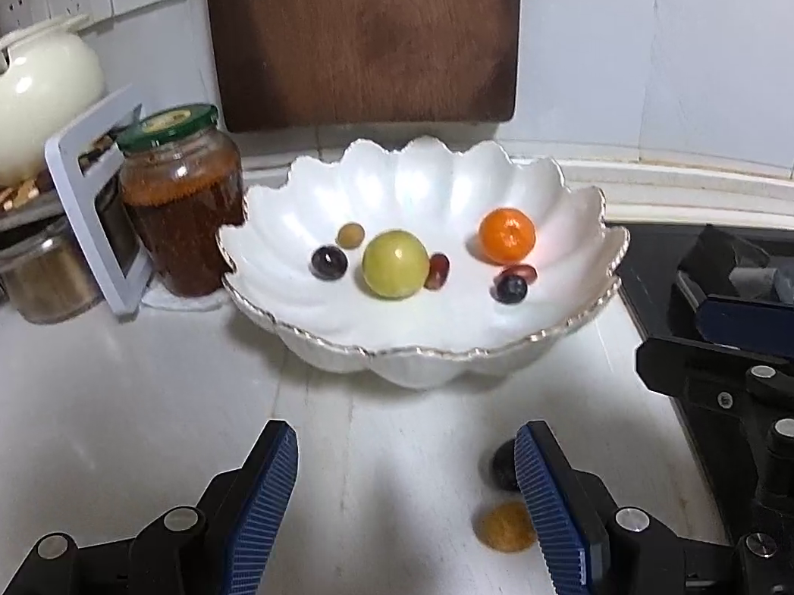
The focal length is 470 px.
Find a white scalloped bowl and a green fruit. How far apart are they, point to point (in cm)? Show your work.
White scalloped bowl: at (571, 220), depth ≈ 35.4 cm
Green fruit: at (394, 264), depth ≈ 32.0 cm
Difference in the image plane ≈ 14.6 cm
Depth difference = 35.4 - 32.0 = 3.4 cm
Total distance = √(difference in the image plane² + depth difference²) = √(14.6² + 3.4²) = 15.0 cm
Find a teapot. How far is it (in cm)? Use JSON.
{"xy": [29, 107], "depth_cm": 25.3}
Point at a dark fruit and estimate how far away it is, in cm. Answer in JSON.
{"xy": [500, 467], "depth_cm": 22.4}
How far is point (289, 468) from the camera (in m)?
0.111
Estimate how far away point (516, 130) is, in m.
0.433
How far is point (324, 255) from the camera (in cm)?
35.0
